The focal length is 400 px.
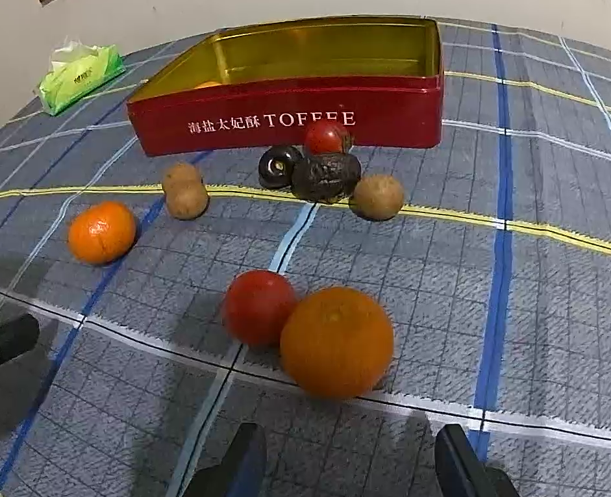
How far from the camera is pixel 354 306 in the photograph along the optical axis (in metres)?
0.14

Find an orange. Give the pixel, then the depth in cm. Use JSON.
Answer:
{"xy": [336, 341], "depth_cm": 13.1}

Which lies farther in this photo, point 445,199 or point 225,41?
point 225,41

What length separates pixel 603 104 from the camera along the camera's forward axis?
0.983 ft

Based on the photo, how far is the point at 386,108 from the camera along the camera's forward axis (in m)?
0.24

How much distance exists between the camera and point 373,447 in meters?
0.13

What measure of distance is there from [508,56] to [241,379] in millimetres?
447

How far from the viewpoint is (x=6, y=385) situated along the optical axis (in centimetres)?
18.0

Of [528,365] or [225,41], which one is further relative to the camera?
[225,41]

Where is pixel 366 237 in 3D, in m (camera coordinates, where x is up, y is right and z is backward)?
(0.006, 0.031, -0.203)

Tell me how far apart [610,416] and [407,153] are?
0.20 meters

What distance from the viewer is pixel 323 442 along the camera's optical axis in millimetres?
134

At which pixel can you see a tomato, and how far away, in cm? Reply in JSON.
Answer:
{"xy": [258, 308], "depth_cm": 15.4}

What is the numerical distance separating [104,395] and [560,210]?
26.3 cm

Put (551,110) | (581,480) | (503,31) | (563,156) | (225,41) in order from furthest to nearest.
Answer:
(503,31), (225,41), (551,110), (563,156), (581,480)

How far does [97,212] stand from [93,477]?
14.5 centimetres

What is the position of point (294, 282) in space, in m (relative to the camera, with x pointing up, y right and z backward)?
(-0.016, -0.005, -0.189)

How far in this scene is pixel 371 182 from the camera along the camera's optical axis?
7.91 inches

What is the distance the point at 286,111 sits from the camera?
260 millimetres
